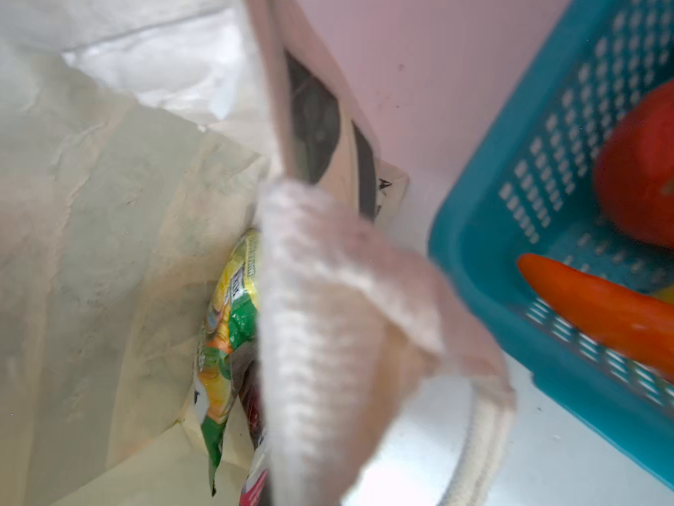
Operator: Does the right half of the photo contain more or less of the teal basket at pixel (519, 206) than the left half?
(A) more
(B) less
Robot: (A)
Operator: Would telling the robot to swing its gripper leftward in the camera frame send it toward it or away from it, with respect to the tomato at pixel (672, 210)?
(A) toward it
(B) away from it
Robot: (B)
